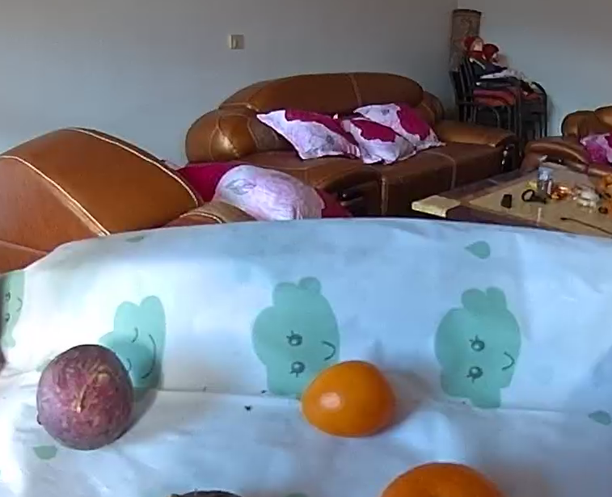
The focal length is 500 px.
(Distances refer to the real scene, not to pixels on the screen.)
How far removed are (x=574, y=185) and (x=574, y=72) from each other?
8.023ft

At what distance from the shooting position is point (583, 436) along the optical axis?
0.642ft

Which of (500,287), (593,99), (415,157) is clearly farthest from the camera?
(593,99)

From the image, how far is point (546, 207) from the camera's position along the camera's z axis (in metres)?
1.66

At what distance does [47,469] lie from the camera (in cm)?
19.6

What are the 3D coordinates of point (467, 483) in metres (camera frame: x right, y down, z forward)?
(0.051, 0.073, 0.137)

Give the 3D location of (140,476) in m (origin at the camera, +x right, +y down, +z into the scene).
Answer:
(-0.077, 0.096, 0.195)

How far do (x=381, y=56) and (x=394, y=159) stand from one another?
1415 mm

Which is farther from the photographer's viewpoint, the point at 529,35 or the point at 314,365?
the point at 529,35

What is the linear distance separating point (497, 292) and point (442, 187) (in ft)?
8.36

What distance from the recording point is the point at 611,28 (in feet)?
10.97

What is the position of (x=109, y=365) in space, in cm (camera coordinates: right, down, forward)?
(-9.0, 4.8, 20.8)

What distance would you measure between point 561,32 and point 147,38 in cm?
332.0

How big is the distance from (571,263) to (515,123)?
3850 millimetres

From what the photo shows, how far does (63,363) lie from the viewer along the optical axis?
20.2cm

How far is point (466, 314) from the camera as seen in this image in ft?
0.78

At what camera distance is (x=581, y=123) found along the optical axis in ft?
11.19

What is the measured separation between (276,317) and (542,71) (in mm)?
4459

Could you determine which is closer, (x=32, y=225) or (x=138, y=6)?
(x=32, y=225)

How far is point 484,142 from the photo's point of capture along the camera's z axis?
3277 mm

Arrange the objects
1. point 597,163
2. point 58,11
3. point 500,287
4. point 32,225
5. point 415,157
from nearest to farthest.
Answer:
1. point 500,287
2. point 32,225
3. point 58,11
4. point 415,157
5. point 597,163

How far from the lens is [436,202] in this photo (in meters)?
1.71

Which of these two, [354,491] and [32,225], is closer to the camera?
[354,491]
